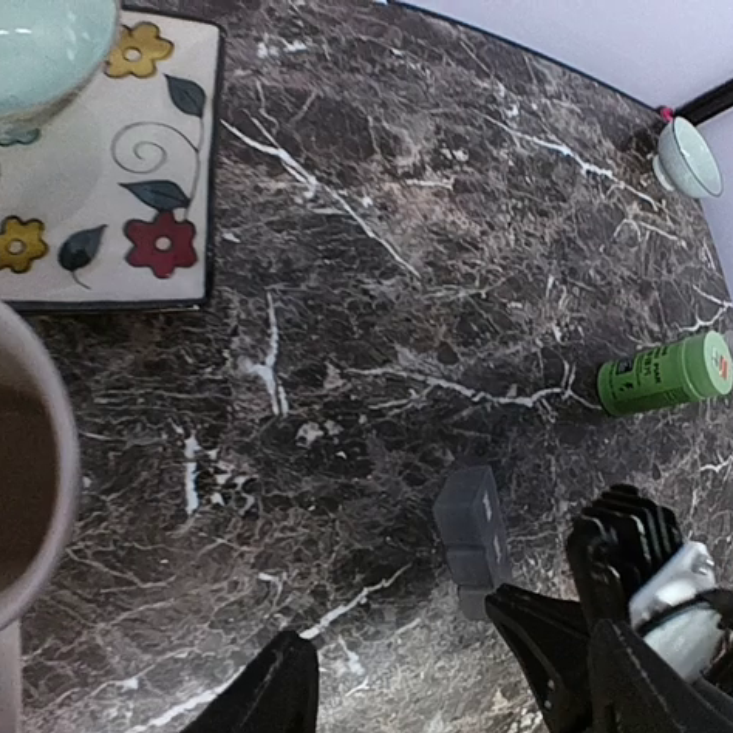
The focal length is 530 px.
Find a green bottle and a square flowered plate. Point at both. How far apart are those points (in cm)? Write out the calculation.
Green bottle: pixel (692, 370), depth ≈ 36.0 cm
Square flowered plate: pixel (87, 212), depth ≈ 22.7 cm
Gap across the image ≈ 37.8 cm
Depth gap = 36.0 − 22.7 = 13.3 cm
Distance = √(gap across the image² + depth gap²) = √(37.8² + 13.3²) = 40.1 cm
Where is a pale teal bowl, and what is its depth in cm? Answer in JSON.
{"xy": [31, 53], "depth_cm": 18.8}
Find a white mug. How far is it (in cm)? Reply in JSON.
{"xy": [3, 354], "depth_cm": 12.1}
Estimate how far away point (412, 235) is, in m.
0.360
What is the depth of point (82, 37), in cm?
19.3
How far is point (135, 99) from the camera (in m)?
0.250
